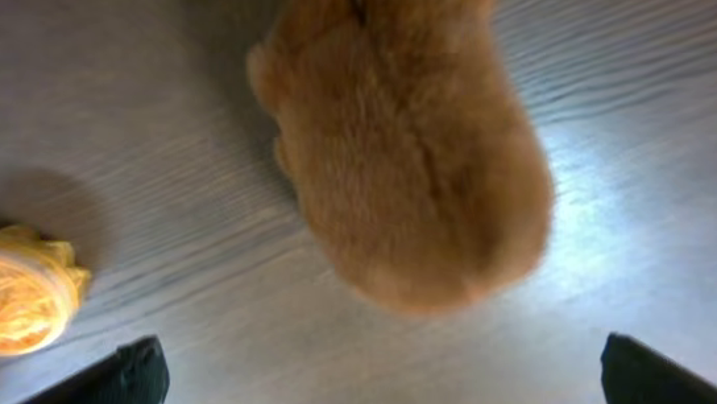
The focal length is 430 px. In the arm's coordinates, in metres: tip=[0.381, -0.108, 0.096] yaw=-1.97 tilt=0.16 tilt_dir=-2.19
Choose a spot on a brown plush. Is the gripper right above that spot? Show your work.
Brown plush: pixel (413, 160)
Where the gripper would land: (355, 274)
Error right in the image: about 0.013 m
Error up in the image: about 0.038 m
Image right, in the arm's axes = (cos(yaw), sin(yaw)) = (cos(-1.97), sin(-1.97)) = (-0.389, -0.921)
Image up, in the arm's axes = (-sin(yaw), cos(yaw)) = (0.921, -0.389)
Move = error right * image right + error up * image up = 0.013 * (-0.389, -0.921) + 0.038 * (0.921, -0.389) = (0.030, -0.027) m
New position = tip + move = (0.381, -0.108) + (0.030, -0.027) = (0.411, -0.135) m
Distance to move = sqrt(0.030^2 + (-0.027)^2) = 0.040 m
Lined up (within 0.02 m)? 0.040 >= 0.02, so no
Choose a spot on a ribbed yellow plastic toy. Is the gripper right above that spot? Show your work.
Ribbed yellow plastic toy: pixel (21, 283)
Where the gripper would land: (355, 274)
Error right in the image: about -0.124 m
Error up in the image: about -0.026 m
Image right, in the arm's axes = (cos(yaw), sin(yaw)) = (cos(-1.97), sin(-1.97)) = (-0.389, -0.921)
Image up, in the arm's axes = (-sin(yaw), cos(yaw)) = (0.921, -0.389)
Move = error right * image right + error up * image up = -0.124 * (-0.389, -0.921) + (-0.026) * (0.921, -0.389) = (0.024, 0.124) m
New position = tip + move = (0.381, -0.108) + (0.024, 0.124) = (0.405, 0.016) m
Distance to move = sqrt(0.024^2 + 0.124^2) = 0.126 m
Lined up (within 0.02 m)? 0.126 >= 0.02, so no
